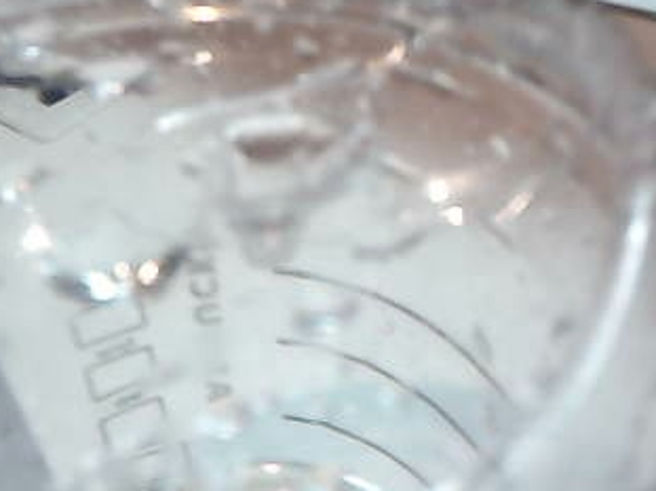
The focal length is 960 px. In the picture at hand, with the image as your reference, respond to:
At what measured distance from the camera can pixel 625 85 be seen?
0.278 meters

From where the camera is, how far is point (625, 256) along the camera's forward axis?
22.4 cm

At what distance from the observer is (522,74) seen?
28.7 centimetres

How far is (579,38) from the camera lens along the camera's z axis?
299 mm

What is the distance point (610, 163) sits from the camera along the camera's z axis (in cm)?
25.4

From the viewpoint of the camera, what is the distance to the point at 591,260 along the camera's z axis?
22.7 centimetres
